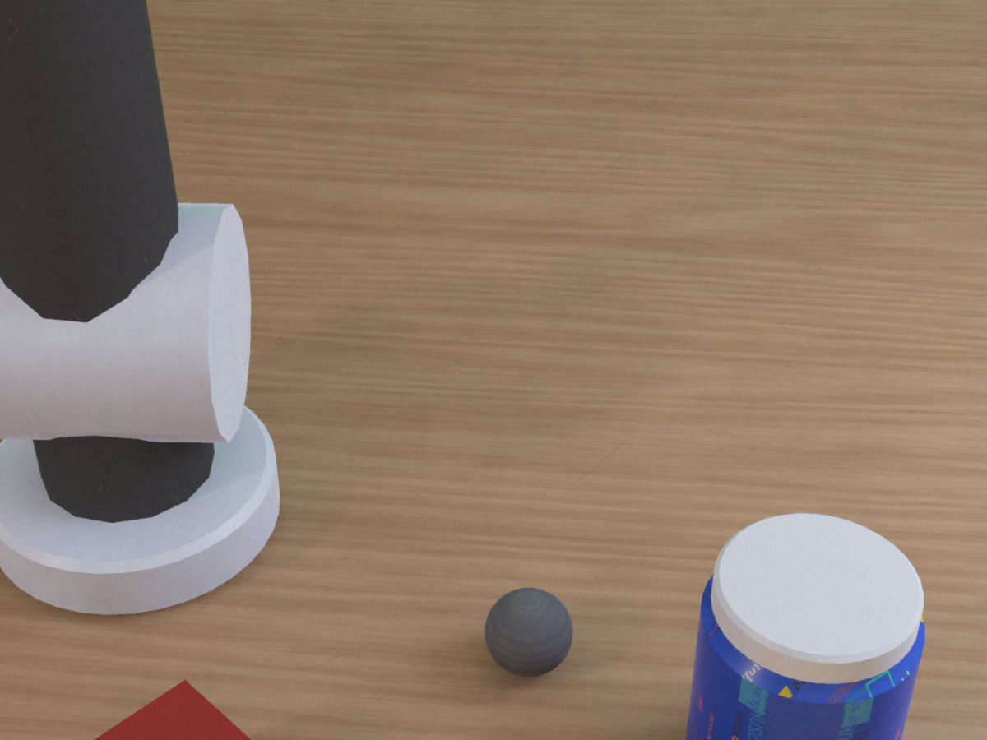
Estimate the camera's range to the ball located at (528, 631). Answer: Approximately 28 inches
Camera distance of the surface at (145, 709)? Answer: Approximately 26 inches
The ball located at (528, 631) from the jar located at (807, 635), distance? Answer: Approximately 6 inches
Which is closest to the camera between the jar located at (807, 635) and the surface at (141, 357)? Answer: The jar located at (807, 635)
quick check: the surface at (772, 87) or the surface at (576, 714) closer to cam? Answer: The surface at (576, 714)
